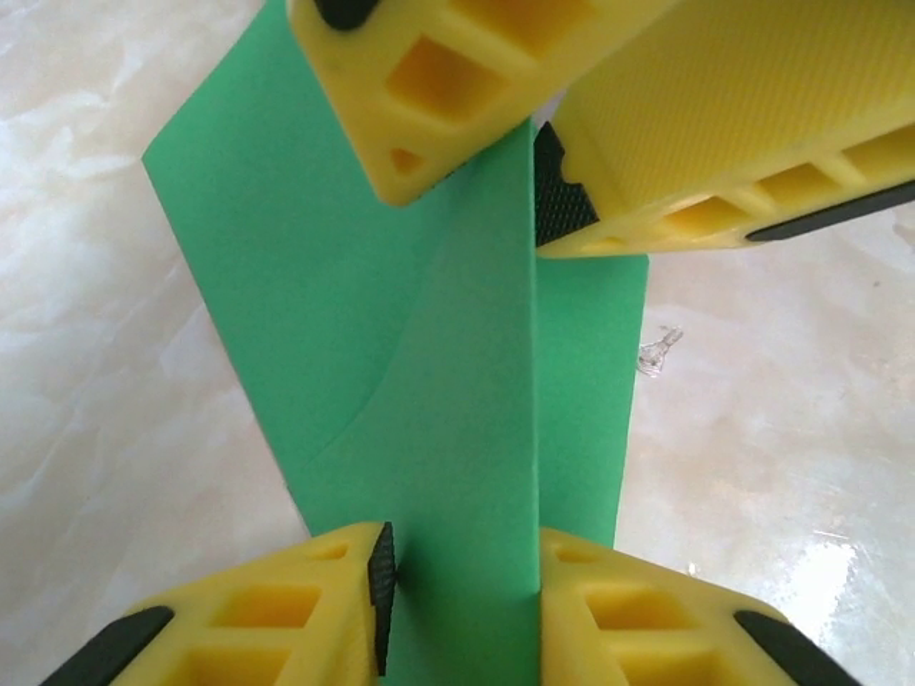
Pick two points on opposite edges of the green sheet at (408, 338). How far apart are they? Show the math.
Actual size ≈ 8.0 cm
Endpoints: (254, 407), (582, 261)
Apparent size = √((582 − 254)² + (407 − 261)²) = 359 px
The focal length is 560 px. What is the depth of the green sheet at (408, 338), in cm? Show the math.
Depth = focal length × actual size / apparent size = 560 × 8.0 / 359 = 12.5 cm
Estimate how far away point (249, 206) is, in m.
0.13
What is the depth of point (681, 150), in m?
0.07
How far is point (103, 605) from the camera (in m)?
0.11
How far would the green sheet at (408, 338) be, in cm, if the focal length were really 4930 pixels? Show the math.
Depth = focal length × actual size / apparent size = 4930 × 8.0 / 359 = 109.9 cm
